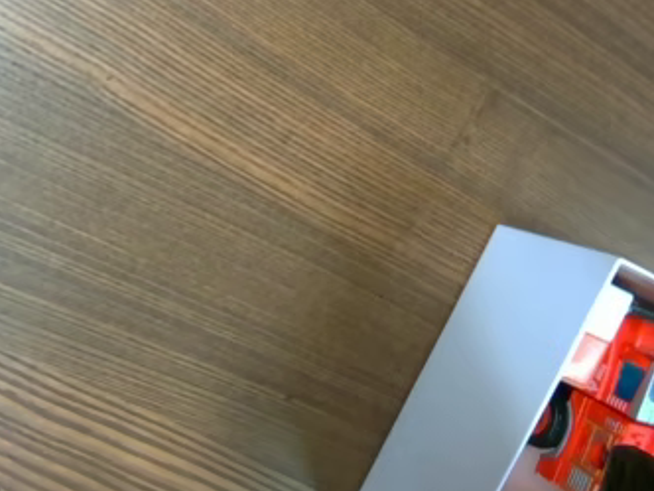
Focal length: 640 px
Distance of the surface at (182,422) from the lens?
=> 30.6 centimetres
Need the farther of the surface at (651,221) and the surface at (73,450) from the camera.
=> The surface at (651,221)
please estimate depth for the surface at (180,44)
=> 27.7 centimetres
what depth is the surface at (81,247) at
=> 28.0 centimetres
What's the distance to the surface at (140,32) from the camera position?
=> 27.2 centimetres
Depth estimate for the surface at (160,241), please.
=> 28.9 centimetres
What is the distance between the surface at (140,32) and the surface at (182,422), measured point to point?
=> 18.1 centimetres
